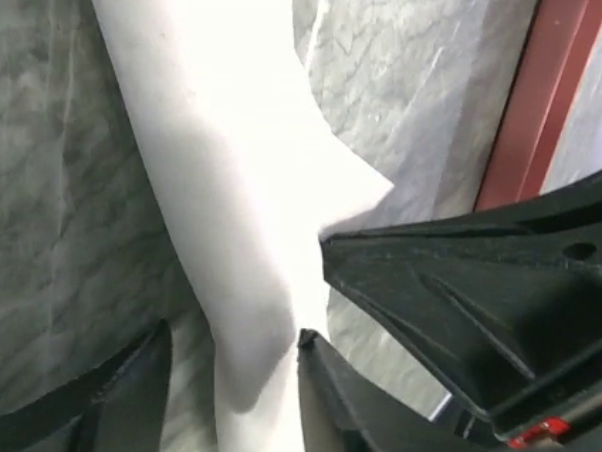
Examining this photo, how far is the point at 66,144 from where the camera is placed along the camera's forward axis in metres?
0.109

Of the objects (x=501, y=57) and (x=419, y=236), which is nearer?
(x=419, y=236)

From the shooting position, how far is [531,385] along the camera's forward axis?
6.96 inches

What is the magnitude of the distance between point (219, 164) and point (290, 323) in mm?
57

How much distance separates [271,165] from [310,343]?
0.140ft

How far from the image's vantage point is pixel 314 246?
17.3cm

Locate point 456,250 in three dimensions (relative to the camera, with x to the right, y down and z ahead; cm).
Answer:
(4.8, 0.8, 17.8)

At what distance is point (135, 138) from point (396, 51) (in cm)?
11.4

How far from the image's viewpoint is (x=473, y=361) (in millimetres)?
191

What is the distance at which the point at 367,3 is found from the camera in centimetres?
17.8

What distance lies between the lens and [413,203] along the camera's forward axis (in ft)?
0.840

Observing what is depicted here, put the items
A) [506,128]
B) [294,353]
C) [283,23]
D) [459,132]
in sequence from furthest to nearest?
[506,128] → [459,132] → [294,353] → [283,23]

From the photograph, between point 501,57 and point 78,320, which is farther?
point 501,57

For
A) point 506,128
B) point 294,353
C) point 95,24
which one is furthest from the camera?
point 506,128

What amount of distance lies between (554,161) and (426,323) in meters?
0.303

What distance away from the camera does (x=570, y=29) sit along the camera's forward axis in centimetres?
28.6

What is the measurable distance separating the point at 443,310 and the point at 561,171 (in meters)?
0.337

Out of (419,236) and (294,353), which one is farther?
(419,236)

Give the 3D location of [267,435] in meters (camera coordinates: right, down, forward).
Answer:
(-0.010, 0.065, 0.168)

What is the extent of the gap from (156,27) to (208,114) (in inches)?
0.75

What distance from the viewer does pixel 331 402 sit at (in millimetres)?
92

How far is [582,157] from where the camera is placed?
52.0 cm

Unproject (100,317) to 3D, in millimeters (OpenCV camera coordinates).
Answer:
(-48, 22, 129)
